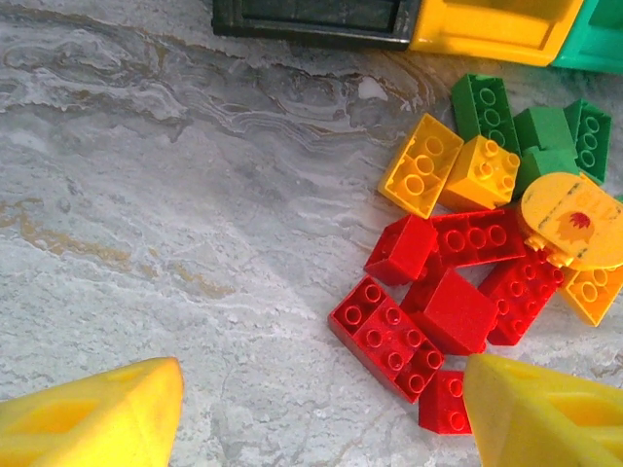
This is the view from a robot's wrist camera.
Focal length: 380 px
1. With x increasing toward the image's left edge, which of the green brick located at [539, 162] or the orange lego located at [414, 179] has the smaller x?
The green brick
2. If the camera image were accidentally flipped horizontally once, which side of the gripper would the green brick located at [539, 162] be on, right or left?
Left
